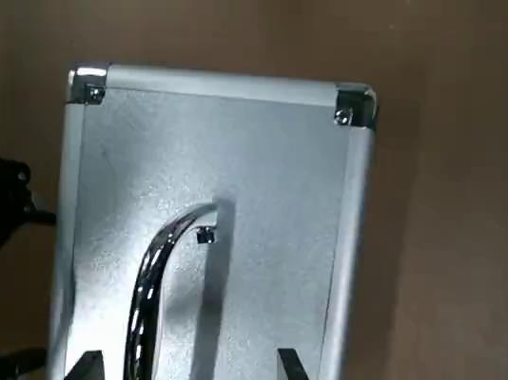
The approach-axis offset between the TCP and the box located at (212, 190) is 43 mm.
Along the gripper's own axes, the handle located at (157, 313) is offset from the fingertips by 17 mm left, 15 mm up and 11 mm forward.
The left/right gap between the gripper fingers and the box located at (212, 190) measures 8 mm right.
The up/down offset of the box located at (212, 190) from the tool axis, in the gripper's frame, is 70 mm up.
